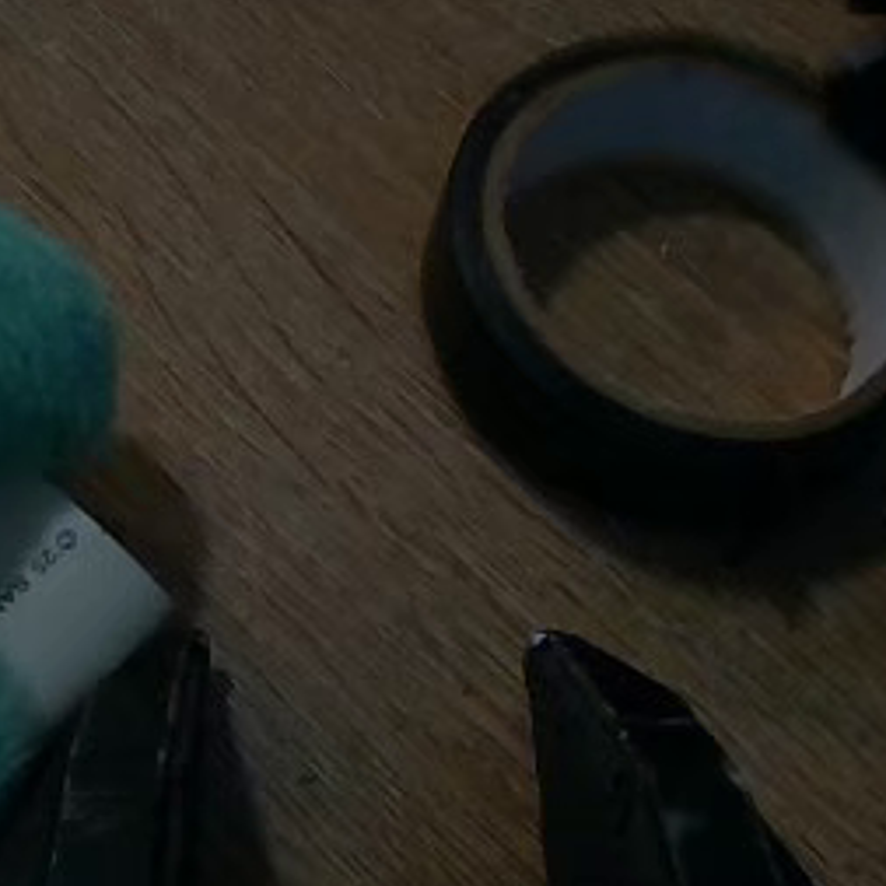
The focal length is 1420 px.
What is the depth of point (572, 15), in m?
0.152
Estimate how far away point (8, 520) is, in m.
0.100
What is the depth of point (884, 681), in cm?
12.1
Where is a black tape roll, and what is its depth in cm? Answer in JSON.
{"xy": [667, 106], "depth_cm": 14.0}
